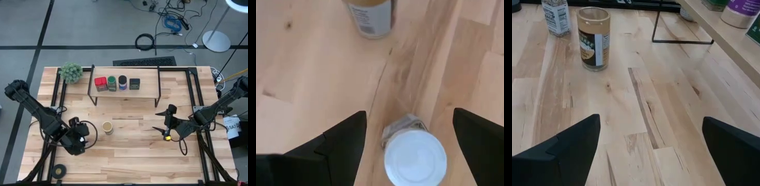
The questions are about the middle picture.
1. How much more must the gripper move forward for its fingers to be level with the white-lidded jar at [414, 158]?
approx. 0.008m
2. how much sideways and how much vertical for the gripper to target the white-lidded jar at [414, 158]
right by 0.006m; down by 0.037m
